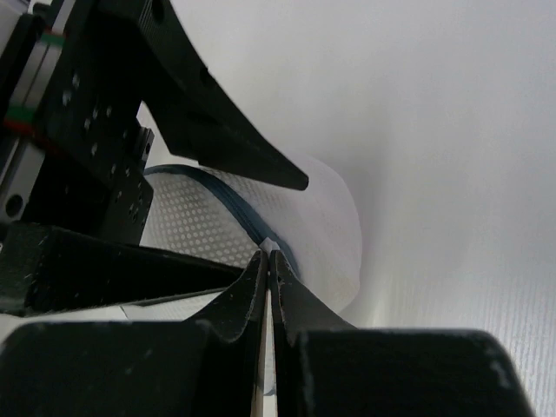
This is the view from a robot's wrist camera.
deeper object, the spot at column 9, row 106 vs the spot at column 309, row 115 ... The spot at column 309, row 115
the spot at column 260, row 103 depth (from camera) ... 37 centimeters
Euclidean distance the spot at column 478, row 16 to the spot at column 9, row 106 ... 36 centimeters
viewer distance to the spot at column 376, row 304 ... 28 centimeters
